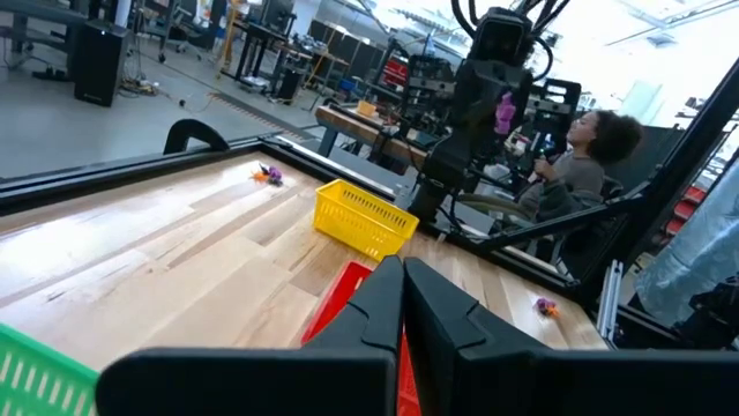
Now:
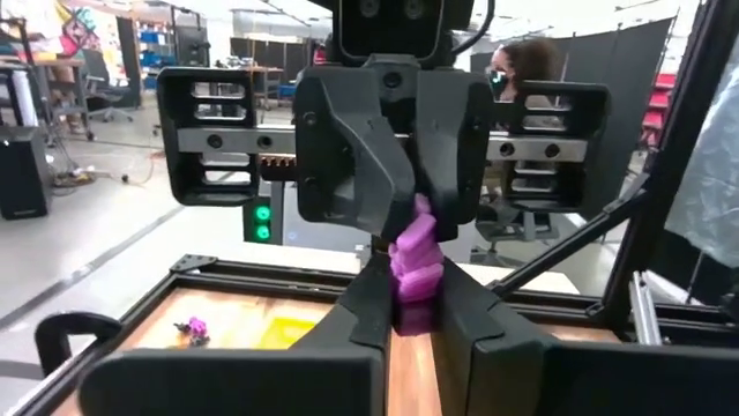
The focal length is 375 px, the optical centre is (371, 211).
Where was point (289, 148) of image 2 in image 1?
moved
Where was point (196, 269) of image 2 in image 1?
[277, 145]
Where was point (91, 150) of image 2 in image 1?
[159, 70]
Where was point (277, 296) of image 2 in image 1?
hidden
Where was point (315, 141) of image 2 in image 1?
moved
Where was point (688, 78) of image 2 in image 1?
[701, 117]
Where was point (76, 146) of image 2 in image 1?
[148, 62]
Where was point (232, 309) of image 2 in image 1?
[299, 177]
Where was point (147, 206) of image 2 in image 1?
hidden
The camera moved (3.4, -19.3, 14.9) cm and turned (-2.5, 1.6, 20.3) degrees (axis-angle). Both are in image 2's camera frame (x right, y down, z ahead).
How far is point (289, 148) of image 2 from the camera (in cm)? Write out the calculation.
Match in image 1: it moved, so can't triangulate
Depth by eye ≈ 15.9 cm
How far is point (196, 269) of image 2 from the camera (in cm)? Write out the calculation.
Match in image 1: (277, 145)
Lens distortion: small
With the camera's turn undone = (277, 145) rotated by (2.5, -1.6, -20.3) degrees = (245, 167)
Shift in y = 167 - 269 = -102 px
Pixels from centre = 167 - 211 = -44 px
Depth = (focal length · move down - pixels from centre · move ahead) / shift = (375 · (-19.3) - (-44) · 14.9) / (-102) = (-7237.5 - (-655.6)) / (-102) = -6581.9 / (-102) = 64.5 cm
